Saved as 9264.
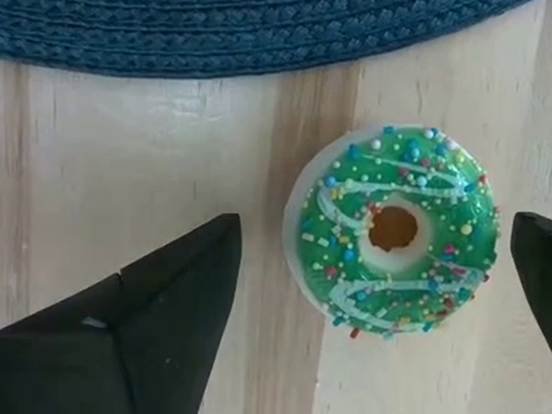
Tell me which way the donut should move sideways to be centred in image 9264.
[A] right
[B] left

B

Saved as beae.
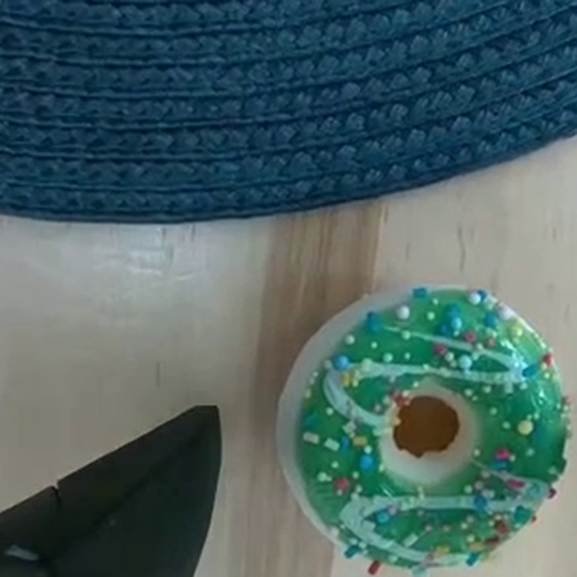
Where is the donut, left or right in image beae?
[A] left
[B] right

B

